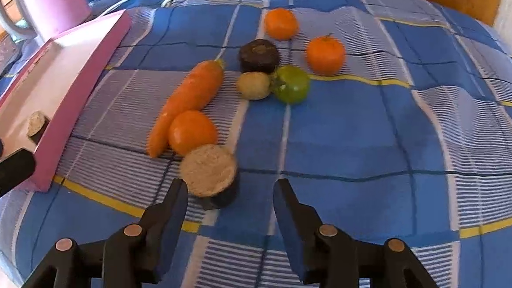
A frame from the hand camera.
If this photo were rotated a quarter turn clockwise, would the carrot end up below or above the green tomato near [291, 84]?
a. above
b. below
a
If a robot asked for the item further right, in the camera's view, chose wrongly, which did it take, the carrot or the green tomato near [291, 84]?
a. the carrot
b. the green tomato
a
